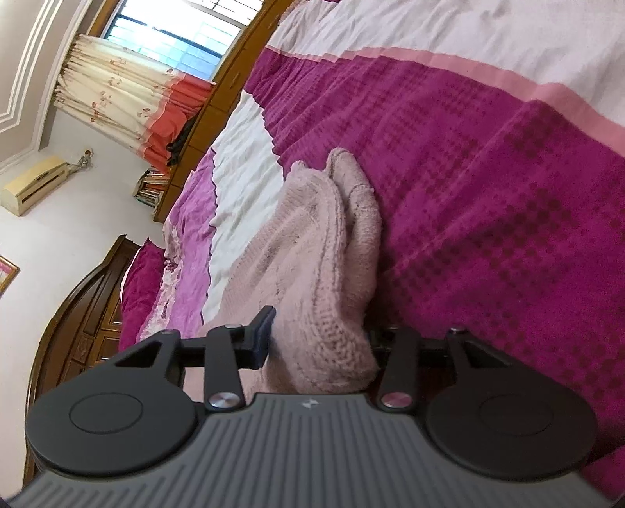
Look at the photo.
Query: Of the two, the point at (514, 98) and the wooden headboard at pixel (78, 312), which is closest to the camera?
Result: The point at (514, 98).
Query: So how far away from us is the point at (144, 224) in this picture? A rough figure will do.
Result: 2397 mm.
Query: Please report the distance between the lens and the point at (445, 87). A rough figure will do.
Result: 144 mm.
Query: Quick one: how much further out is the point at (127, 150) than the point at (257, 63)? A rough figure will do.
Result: 1551 mm.
